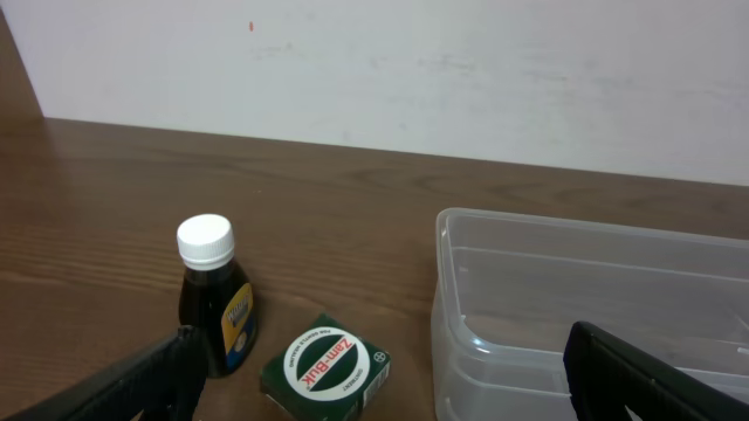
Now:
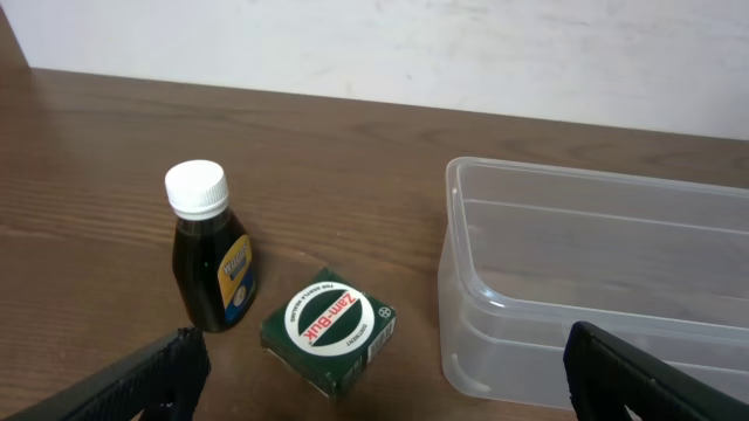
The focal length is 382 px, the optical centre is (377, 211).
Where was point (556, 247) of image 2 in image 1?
[544, 291]
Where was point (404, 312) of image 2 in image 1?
[398, 357]
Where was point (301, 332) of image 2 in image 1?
[299, 377]
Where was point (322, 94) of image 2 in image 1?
[320, 142]
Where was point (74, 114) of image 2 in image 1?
[84, 162]
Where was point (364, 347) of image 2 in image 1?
[360, 392]
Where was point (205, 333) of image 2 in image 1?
[206, 375]
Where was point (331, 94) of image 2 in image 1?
[329, 142]
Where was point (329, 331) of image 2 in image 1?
[326, 376]
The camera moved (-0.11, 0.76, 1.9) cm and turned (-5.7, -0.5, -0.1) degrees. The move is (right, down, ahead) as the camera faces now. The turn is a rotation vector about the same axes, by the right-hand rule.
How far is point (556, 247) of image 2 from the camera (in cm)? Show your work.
Match in image 1: (544, 291)
Lens distortion: small
Corrected for the turn = (544, 291) rotated by (5.7, 0.5, 0.1) degrees = (545, 253)
Parallax in x = 545 - 556 = -11 px
Pixels from centre = 545 - 377 = 168 px
Depth = (focal length * move right - pixels from centre * move ahead) / parallax = (382 * (-0.11) - 168 * 1.9) / (-11) = (-42.02 - 319.2) / (-11) = -361.22 / (-11) = 32.8 cm
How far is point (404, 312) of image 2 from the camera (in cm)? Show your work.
Match in image 1: (398, 357)
Lens distortion: small
Corrected for the turn = (398, 357) rotated by (5.7, 0.5, 0.1) degrees = (400, 315)
Parallax in x = 400 - 404 = -4 px, too small to triangulate
Estimated depth ~ 28.0 cm
